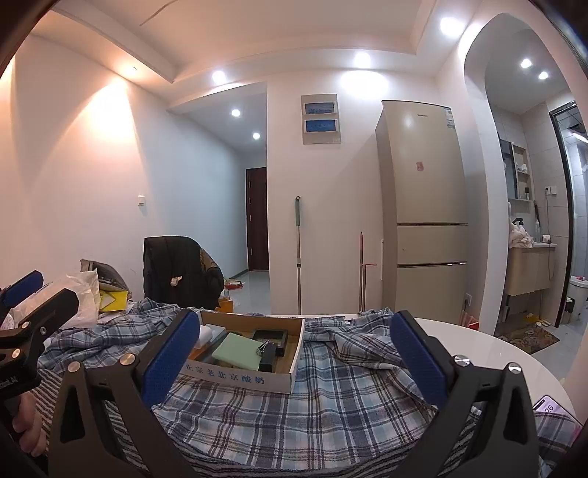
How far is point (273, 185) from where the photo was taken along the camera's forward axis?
1843mm

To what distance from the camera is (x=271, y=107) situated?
1.788 metres

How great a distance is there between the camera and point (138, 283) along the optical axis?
1796 millimetres

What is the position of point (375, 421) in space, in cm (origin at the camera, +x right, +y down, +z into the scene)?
(9.7, 20.8, 19.4)

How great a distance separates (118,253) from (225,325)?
1.771m

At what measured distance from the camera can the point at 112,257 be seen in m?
1.479

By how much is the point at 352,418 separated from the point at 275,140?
6.455 feet

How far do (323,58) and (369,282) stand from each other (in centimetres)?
201.3

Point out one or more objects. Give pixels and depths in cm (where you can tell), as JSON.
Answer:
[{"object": "white round table", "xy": [495, 345]}, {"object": "box", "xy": [253, 378], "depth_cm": 26.4}, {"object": "mop", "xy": [298, 253], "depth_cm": 183.0}, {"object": "dark jacket", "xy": [176, 268], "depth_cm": 149.0}, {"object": "fridge", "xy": [422, 206], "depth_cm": 118.3}, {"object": "phone", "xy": [551, 406]}]

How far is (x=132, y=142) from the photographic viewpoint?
5.226 ft

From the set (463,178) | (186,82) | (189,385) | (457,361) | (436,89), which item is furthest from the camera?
(186,82)

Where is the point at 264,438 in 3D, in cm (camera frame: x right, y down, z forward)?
(-3.1, 21.2, 18.0)

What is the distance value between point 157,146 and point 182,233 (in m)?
1.106

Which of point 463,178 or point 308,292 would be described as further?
point 308,292

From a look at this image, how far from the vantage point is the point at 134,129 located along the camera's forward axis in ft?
5.192

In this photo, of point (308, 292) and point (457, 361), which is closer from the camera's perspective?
point (457, 361)

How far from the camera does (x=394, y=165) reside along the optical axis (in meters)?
1.200

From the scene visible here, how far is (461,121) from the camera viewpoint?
1272 millimetres
